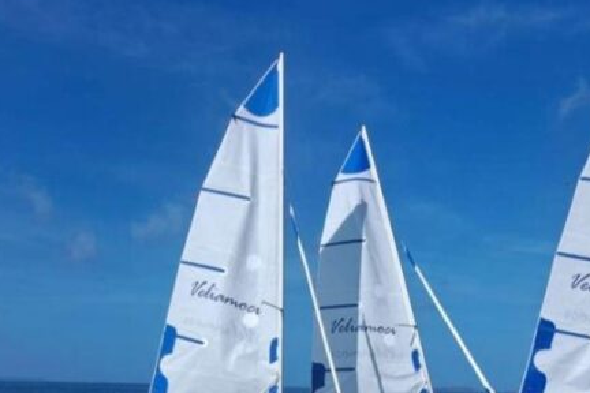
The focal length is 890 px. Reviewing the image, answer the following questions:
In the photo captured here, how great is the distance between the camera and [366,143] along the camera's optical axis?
53.3 ft

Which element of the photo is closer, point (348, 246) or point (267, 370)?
point (267, 370)

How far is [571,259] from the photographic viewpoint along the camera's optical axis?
41.1 ft

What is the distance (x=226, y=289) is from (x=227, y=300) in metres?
0.17

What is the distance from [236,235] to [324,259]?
2.44 meters

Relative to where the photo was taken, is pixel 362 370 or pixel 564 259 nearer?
pixel 564 259

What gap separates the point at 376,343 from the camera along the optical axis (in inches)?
598

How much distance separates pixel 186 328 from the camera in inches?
532

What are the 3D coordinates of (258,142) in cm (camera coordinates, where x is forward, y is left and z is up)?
(1400, 57, 84)

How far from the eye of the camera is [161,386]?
1360 centimetres

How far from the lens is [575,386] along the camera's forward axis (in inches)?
490

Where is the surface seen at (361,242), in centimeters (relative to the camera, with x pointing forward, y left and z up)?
(1563, -116, -80)

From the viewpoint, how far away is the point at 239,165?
45.5 ft

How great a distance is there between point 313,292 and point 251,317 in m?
2.33

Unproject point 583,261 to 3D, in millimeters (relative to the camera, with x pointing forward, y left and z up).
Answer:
(12484, -4023, -908)

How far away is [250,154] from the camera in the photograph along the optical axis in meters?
13.9

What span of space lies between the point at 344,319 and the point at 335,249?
1254mm

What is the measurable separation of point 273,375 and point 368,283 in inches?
118

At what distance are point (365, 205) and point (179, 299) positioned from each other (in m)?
4.04

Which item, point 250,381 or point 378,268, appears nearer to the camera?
point 250,381

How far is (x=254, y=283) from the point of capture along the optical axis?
13.5 metres
